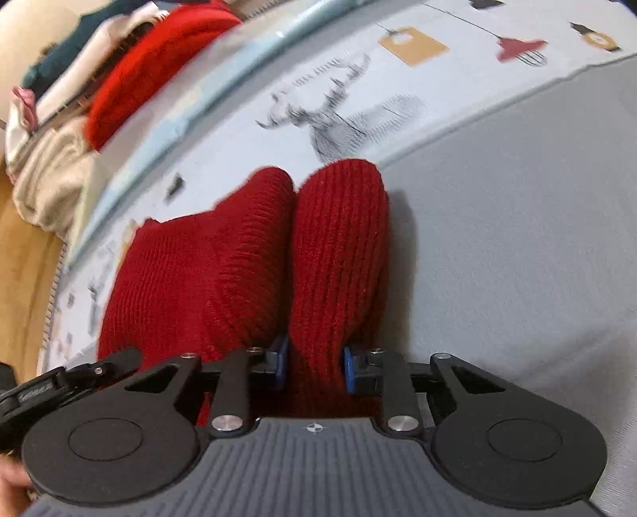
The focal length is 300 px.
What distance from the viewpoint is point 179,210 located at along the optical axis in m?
0.433

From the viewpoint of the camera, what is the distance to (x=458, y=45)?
25.1 centimetres

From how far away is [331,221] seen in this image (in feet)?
0.487

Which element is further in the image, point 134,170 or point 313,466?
point 134,170

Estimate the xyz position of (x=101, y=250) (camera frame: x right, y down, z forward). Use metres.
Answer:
(-0.561, -0.043, 0.633)

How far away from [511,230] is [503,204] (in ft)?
0.069

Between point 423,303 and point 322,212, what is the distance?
9.1cm

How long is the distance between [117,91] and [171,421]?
0.879 meters

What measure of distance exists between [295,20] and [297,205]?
579 mm

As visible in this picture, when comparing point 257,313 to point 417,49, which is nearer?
point 257,313

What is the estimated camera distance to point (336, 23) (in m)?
0.431

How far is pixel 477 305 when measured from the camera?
6.50 inches

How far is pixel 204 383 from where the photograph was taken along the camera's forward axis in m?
0.084

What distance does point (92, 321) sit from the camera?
1.688 feet

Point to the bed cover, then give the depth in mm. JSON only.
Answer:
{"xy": [517, 239], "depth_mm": 163}

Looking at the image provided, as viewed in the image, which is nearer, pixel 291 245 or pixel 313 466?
pixel 313 466

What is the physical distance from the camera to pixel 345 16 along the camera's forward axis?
42.9 centimetres

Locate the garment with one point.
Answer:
[199,271]

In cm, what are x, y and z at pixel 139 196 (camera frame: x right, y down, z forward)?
(-41.3, -16.5, 59.5)
